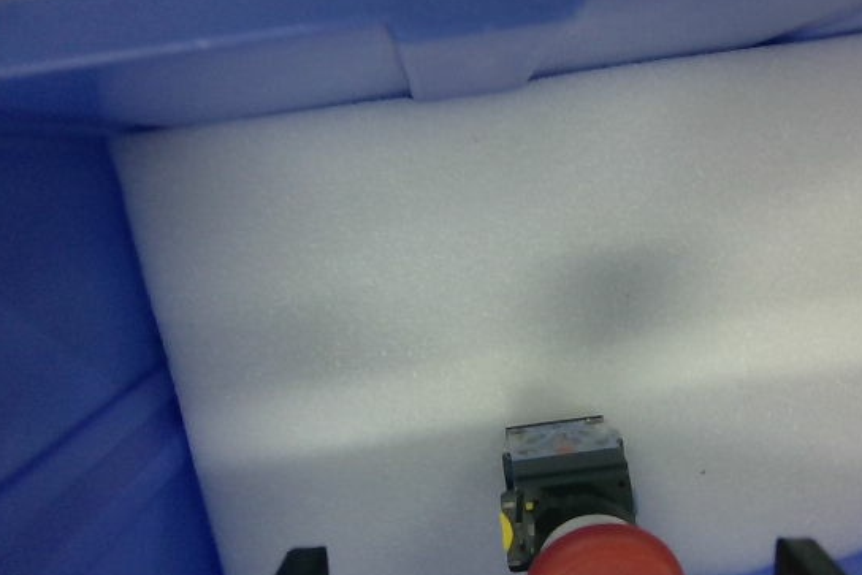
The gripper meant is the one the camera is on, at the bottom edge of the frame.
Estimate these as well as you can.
Tell me the sideways distance I'd have to cover to line up with the yellow button at column 506, row 523. (Unit: mm) Answer in a sentence.
Answer:
The lateral move that lines the hand up with the yellow button at column 506, row 523 is 8 mm left.
How much farther forward along the gripper's pointing direction is the yellow button at column 506, row 523 than the fingertips, in mm? Answer in a sentence.
Answer:
The fingertips would come level with the yellow button at column 506, row 523 after a forward move of 42 mm.
